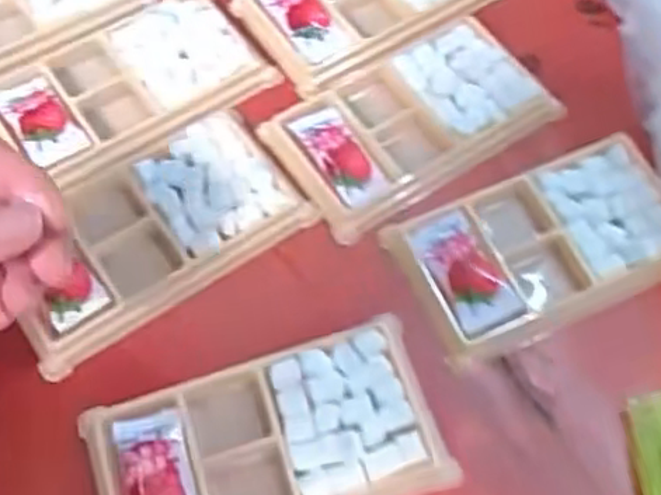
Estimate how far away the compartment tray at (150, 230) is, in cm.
39.8
